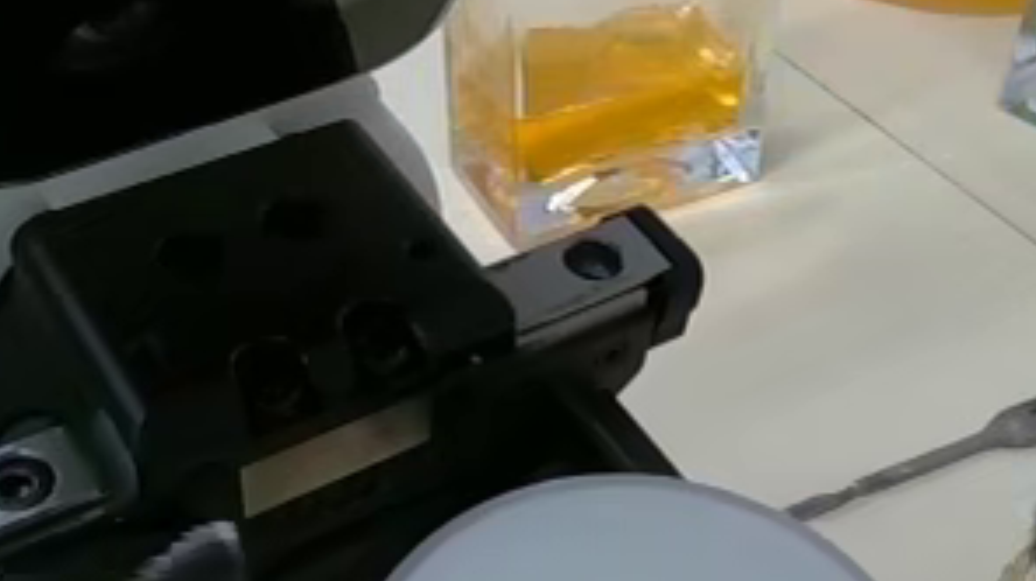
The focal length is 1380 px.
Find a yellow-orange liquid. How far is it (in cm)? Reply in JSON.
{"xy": [582, 110], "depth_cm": 40.9}
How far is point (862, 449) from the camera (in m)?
0.369
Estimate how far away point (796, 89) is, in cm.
49.3
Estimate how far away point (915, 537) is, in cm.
34.8
